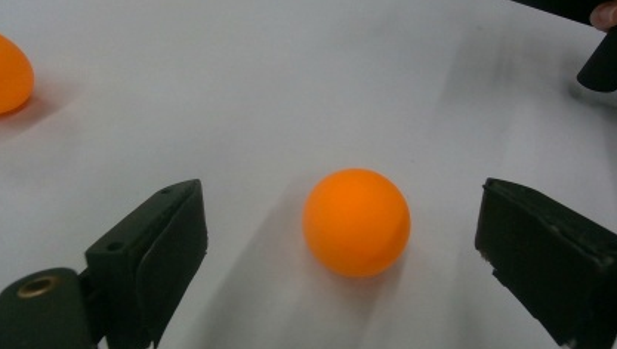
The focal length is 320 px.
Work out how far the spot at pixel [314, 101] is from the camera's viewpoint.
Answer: Approximately 192mm
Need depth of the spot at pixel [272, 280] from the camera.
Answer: Approximately 124mm
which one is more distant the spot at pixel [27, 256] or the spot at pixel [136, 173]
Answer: The spot at pixel [136, 173]
